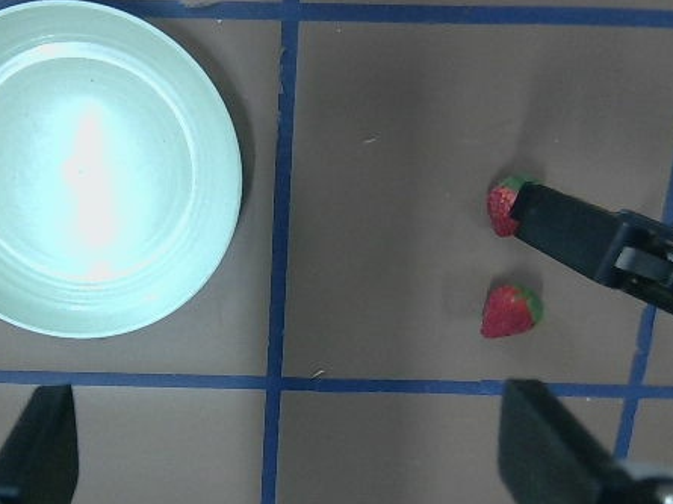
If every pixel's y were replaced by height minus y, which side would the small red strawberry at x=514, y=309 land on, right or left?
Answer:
Right
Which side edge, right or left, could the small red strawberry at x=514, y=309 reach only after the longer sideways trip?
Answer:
Left
